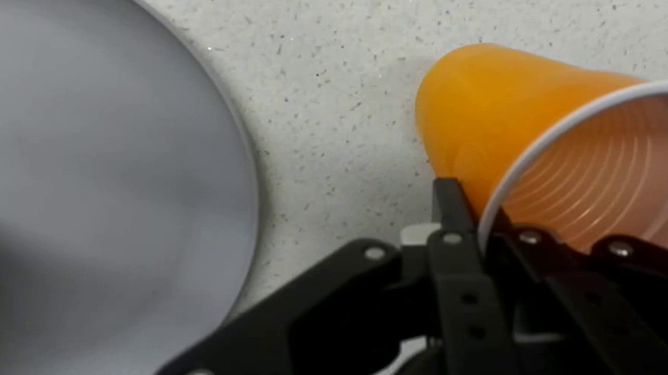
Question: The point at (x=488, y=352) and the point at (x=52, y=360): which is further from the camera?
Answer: the point at (x=52, y=360)

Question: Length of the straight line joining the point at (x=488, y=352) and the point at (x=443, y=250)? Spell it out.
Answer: four centimetres

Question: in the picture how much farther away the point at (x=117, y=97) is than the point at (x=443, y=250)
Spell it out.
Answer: fifteen centimetres

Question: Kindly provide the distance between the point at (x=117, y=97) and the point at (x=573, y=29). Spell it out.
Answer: twenty-five centimetres

